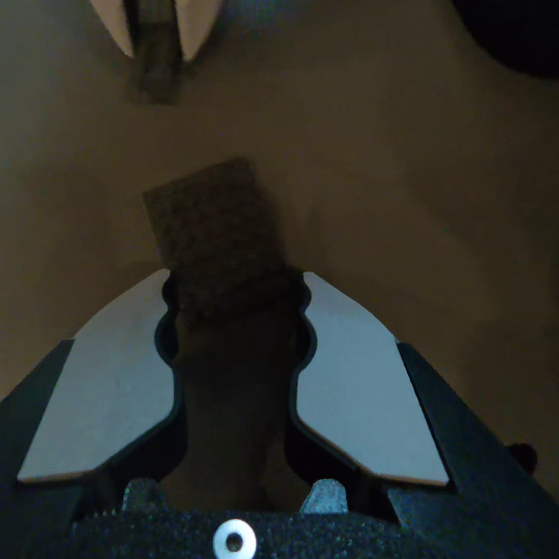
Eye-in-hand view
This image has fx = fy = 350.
<question>Estimate how far from the lens the large dark grey studded plate @ column 206, row 216 is.</question>
<answer>About 0.148 m.</answer>
<question>The brick @ column 156, row 79: more than 0.3 m from the lens or not? Answer yes or no.</question>
<answer>no</answer>
<question>Distance of the spot at pixel column 319, row 212 from the lens?</question>
<answer>The depth is 0.157 m.</answer>
